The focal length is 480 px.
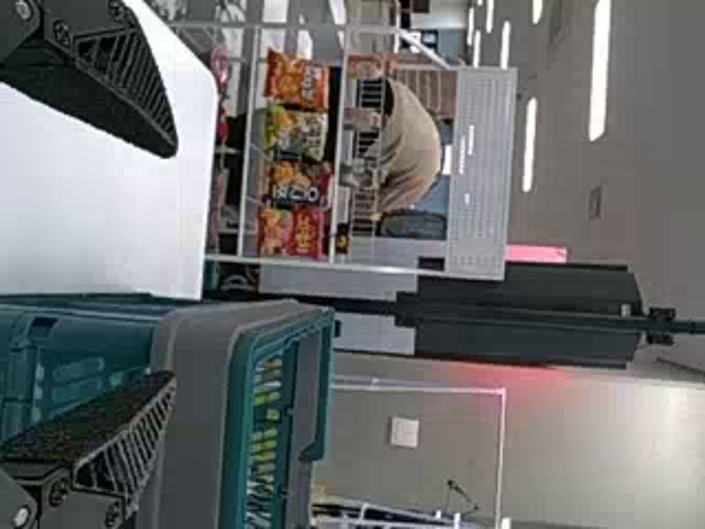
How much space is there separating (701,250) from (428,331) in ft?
6.599

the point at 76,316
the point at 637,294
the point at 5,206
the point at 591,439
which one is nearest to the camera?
the point at 76,316

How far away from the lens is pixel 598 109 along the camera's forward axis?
421.1cm

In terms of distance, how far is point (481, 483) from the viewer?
2.199 meters

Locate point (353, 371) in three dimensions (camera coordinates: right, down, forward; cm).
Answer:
(0.7, 51.6, 230.8)

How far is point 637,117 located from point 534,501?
289.6 cm

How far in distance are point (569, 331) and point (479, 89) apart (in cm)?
85.6

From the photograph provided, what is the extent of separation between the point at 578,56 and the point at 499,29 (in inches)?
68.16

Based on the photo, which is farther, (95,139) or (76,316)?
(95,139)

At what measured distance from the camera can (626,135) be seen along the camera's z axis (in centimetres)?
364.0

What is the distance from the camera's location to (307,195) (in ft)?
5.278

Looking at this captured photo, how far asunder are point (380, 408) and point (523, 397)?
67.1 cm

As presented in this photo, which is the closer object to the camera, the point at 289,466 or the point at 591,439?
the point at 289,466

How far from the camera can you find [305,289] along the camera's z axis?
93.90 inches

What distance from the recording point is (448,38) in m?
6.204

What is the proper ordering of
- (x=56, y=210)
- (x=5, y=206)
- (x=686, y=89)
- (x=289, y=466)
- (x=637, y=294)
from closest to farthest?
(x=5, y=206) → (x=56, y=210) → (x=289, y=466) → (x=637, y=294) → (x=686, y=89)

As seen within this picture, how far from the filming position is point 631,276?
1.556 metres

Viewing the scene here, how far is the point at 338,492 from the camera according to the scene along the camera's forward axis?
2274 millimetres

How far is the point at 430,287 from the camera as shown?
157.8 centimetres

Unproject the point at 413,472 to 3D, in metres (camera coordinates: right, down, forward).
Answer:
(0.286, 0.981, 2.238)

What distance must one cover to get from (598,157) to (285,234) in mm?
3573

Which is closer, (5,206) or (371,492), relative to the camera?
(5,206)

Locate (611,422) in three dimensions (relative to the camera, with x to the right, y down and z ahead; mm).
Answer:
(1186, 722, 2149)
